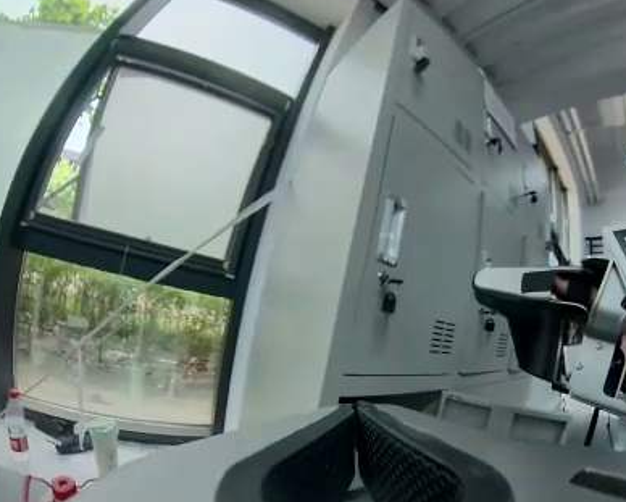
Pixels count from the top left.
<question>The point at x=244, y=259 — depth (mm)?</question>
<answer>approx. 911 mm</answer>
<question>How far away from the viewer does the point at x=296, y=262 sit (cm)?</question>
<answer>approx. 48.0 cm</answer>
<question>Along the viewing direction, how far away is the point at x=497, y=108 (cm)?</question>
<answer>approx. 60.7 cm</answer>
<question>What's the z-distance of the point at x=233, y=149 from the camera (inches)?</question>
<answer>approx. 40.5 in</answer>
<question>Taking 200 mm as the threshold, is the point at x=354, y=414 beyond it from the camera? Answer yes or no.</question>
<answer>no</answer>
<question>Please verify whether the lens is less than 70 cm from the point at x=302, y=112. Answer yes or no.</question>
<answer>no</answer>
